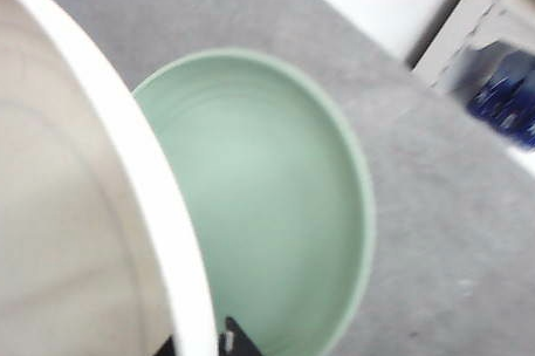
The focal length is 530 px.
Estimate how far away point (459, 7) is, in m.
1.36
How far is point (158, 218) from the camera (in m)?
0.09
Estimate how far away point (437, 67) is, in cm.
143.5
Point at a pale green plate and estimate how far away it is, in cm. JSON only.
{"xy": [263, 152], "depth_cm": 32.0}
